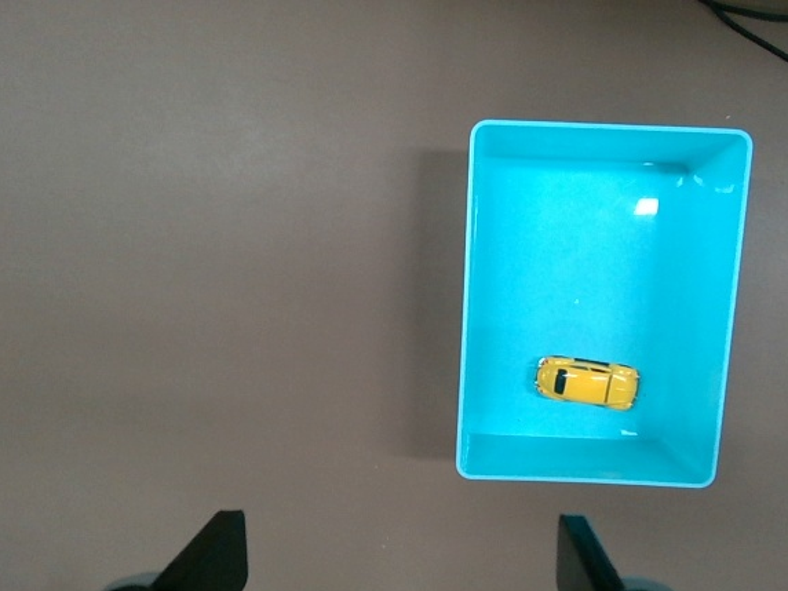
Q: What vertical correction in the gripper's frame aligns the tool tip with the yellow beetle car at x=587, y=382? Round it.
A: You'd move 4 cm down.
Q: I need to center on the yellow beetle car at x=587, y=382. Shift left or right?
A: For the yellow beetle car at x=587, y=382, it's right.
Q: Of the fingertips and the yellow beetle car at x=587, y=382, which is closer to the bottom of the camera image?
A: The fingertips are nearer the bottom of the camera image than the yellow beetle car at x=587, y=382.
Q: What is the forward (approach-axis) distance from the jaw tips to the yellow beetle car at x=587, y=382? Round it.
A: Estimated 38 cm.
